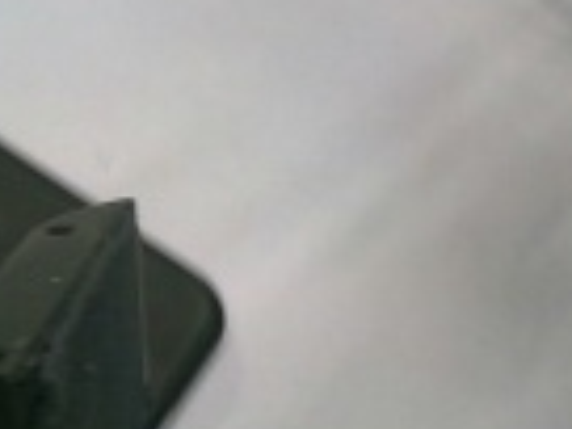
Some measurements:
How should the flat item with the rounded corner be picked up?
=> Grip it gently by its edges and lift it slowly, keeping it level.
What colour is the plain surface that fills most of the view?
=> It is a pale greyish white.
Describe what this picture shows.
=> A blurry close-up shows a dark, angular part at the lower left in front of a dark, flat shape with a rounded corner, against a pale, plain background.
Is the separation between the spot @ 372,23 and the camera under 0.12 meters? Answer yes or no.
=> no
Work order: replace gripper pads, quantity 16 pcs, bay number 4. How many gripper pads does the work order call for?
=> 16 pcs
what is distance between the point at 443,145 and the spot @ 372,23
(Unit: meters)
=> about 0.046 meters
